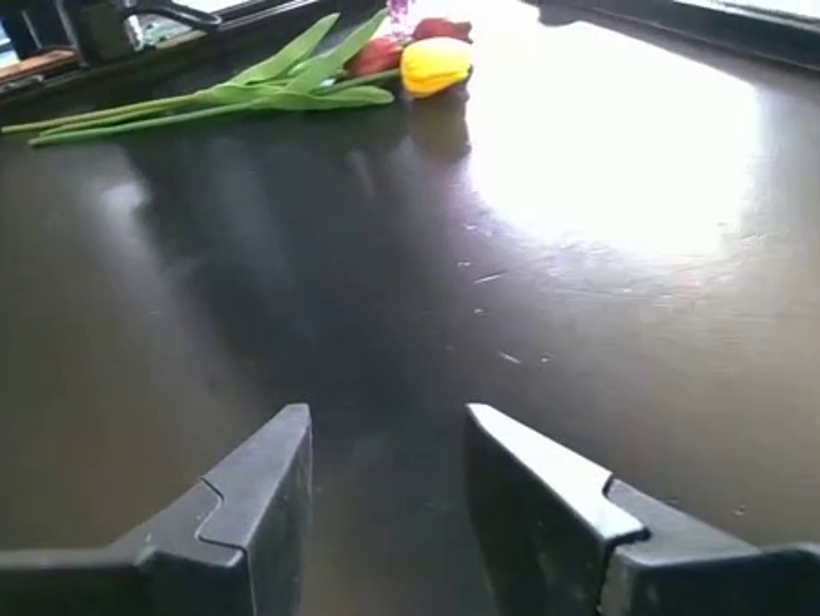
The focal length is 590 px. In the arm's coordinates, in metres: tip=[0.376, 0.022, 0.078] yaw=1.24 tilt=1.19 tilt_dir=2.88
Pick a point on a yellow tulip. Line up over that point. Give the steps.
Yellow tulip: pixel (438, 57)
Where the gripper would land: (436, 614)
Gap right in the picture ≈ 0.044 m
Gap up in the picture ≈ 0.352 m
Picture right, in the arm's axes = (cos(yaw), sin(yaw)) = (cos(1.24), sin(1.24)) = (0.325, 0.946)
Picture up, in the arm's axes = (-sin(yaw), cos(yaw)) = (-0.946, 0.325)
Move = gap right × picture right + gap up × picture up = 0.044 × (0.325, 0.946) + 0.352 × (-0.946, 0.325) = (-0.319, 0.156) m
Goal = tip + move = (0.376, 0.022) + (-0.319, 0.156) = (0.057, 0.178) m
Distance to move = √((-0.319)² + 0.156²) = 0.355 m
Already lined up (within 0.02 m)? 0.355 ≥ 0.02, so no
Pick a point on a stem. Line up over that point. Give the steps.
Stem: pixel (62, 137)
Where the gripper would land: (436, 614)
Gap right in the picture ≈ -0.242 m
Gap up in the picture ≈ 0.362 m
Picture right, in the arm's axes = (cos(yaw), sin(yaw)) = (cos(1.24), sin(1.24)) = (0.325, 0.946)
Picture up, in the arm's axes = (-sin(yaw), cos(yaw)) = (-0.946, 0.325)
Move = gap right × picture right + gap up × picture up = -0.242 × (0.325, 0.946) + 0.362 × (-0.946, 0.325) = (-0.421, -0.111) m
Goal = tip + move = (0.376, 0.022) + (-0.421, -0.111) = (-0.045, -0.089) m
Distance to move = √((-0.421)² + (-0.111)²) = 0.435 m
Already lined up (within 0.02 m)? 0.435 ≥ 0.02, so no
